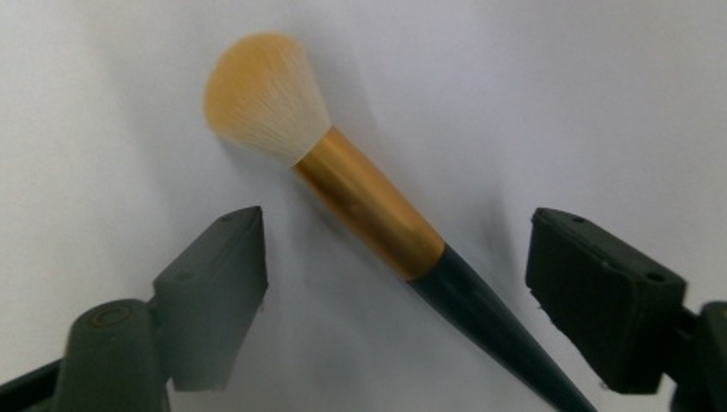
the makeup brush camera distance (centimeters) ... 8.6
